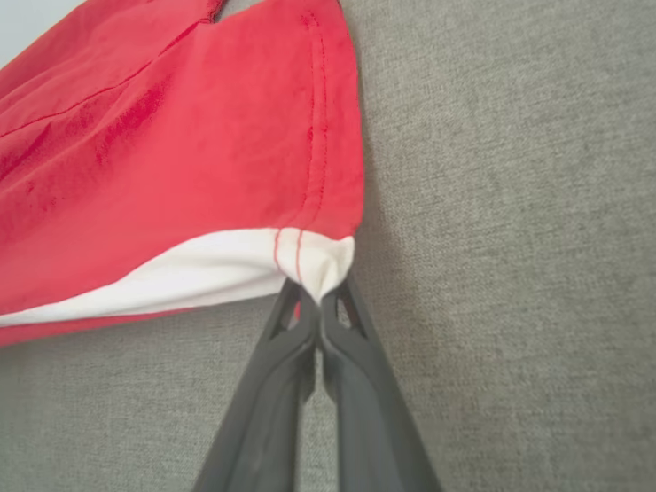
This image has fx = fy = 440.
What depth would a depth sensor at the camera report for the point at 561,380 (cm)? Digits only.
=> 9.5
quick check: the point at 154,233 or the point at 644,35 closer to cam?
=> point at 644,35
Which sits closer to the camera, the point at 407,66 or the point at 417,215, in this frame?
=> point at 417,215
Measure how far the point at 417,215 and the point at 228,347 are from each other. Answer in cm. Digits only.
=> 7.7
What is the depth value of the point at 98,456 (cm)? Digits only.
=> 16.6
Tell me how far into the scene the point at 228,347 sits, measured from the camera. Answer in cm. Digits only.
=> 14.9
